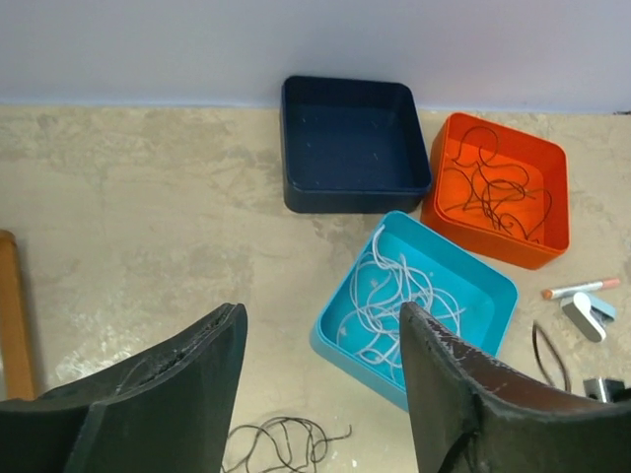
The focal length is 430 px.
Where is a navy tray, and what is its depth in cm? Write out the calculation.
Position in the image: (356, 165)
Endpoints: (282, 144), (424, 144)
Apparent size = 424 - 282 = 142 px
Actual size: about 19.5 cm
Depth = focal length * actual size / apparent size = 430 * 19.5 / 142 = 59.0 cm
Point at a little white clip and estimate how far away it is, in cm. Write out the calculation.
Position in the image: (588, 310)
Endpoints: (572, 295), (604, 327)
Apparent size = sqrt((604 - 572)^2 + (327 - 295)^2) = 45 px
Actual size: about 5.6 cm
Depth = focal length * actual size / apparent size = 430 * 5.6 / 45 = 53.5 cm
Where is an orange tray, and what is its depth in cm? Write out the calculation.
Position in the image: (495, 206)
Endpoints: (433, 171), (568, 213)
Apparent size = sqrt((568 - 433)^2 + (213 - 171)^2) = 141 px
Actual size: about 19.6 cm
Depth = focal length * actual size / apparent size = 430 * 19.6 / 141 = 59.8 cm
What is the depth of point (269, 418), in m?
0.436
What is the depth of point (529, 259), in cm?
55.7
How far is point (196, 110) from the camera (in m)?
0.586
